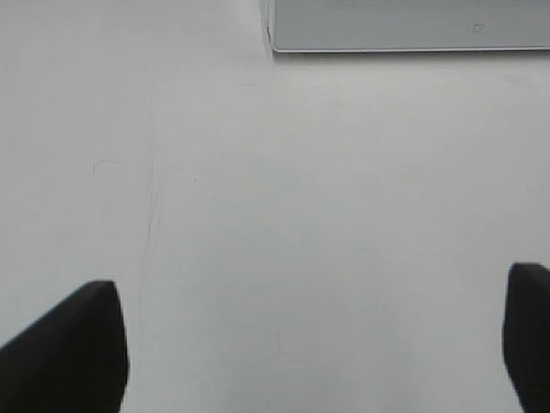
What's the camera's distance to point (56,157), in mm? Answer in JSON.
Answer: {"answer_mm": 464}
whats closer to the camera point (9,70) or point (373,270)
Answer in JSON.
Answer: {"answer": "point (373,270)"}
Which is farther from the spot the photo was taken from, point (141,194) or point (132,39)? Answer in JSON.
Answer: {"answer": "point (132,39)"}
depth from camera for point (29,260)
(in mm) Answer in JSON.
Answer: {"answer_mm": 412}
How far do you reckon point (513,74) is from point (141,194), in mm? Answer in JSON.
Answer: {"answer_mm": 335}
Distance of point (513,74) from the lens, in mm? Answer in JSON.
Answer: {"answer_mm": 528}
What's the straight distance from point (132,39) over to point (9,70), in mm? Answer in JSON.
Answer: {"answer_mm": 103}
